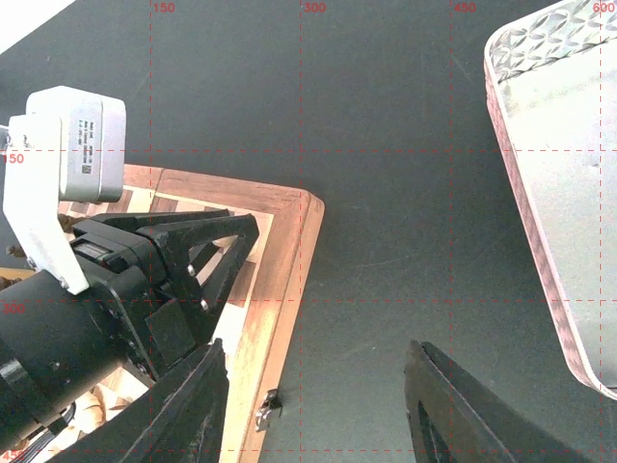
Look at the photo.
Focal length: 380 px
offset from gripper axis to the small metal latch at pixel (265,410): Left: 2.9cm, down: 12.9cm
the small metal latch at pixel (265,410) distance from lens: 23.3cm
